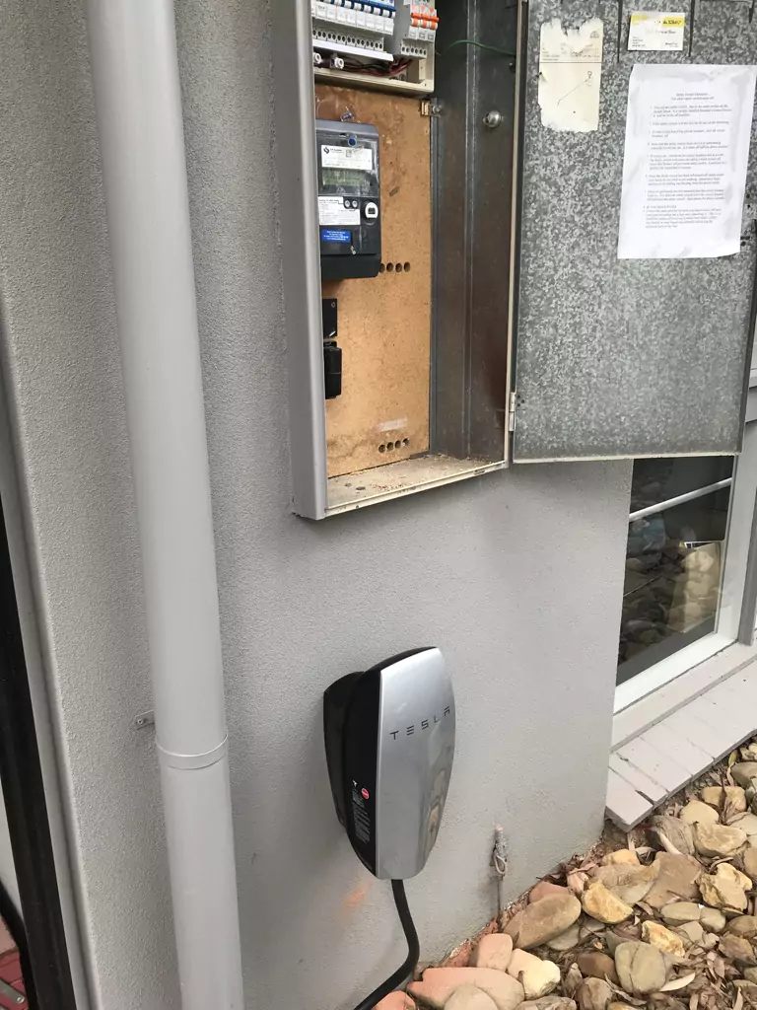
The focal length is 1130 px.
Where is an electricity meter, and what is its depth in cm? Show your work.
Pixel: (348, 200)
Edge pixels: (346, 123), (350, 277)
Size in the image = √((350 - 346)² + (277 - 123)²) = 154 px
Actual size ≈ 22.0 cm
Distance from the camera = focal length × actual size / size in the image = 1130 × 22.0 / 154 = 161.4 cm
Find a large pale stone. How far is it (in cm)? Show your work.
Pixel: (543, 920)
Edge pixels: (512, 936), (580, 901)
Size in the image = √((580 - 512)² + (936 - 901)²) = 76 px
Actual size ≈ 14.6 cm
Distance from the camera = focal length × actual size / size in the image = 1130 × 14.6 / 76 = 217.1 cm
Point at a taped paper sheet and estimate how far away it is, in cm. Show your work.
Pixel: (571, 76)
Edge pixels: (570, 129), (572, 29)
Size in the image = √((572 - 570)² + (129 - 29)²) = 100 px
Actual size ≈ 15.5 cm
Distance from the camera = focal length × actual size / size in the image = 1130 × 15.5 / 100 = 175.2 cm
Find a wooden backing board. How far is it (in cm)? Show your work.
Pixel: (385, 296)
Edge pixels: (377, 466), (391, 96)
Size in the image = √((391 - 377)² + (466 - 96)²) = 370 px
Actual size ≈ 58.8 cm
Distance from the camera = focal length × actual size / size in the image = 1130 × 58.8 / 370 = 179.6 cm
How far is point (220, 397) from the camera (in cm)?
154.1
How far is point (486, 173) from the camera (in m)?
1.782
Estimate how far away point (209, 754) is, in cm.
150.0
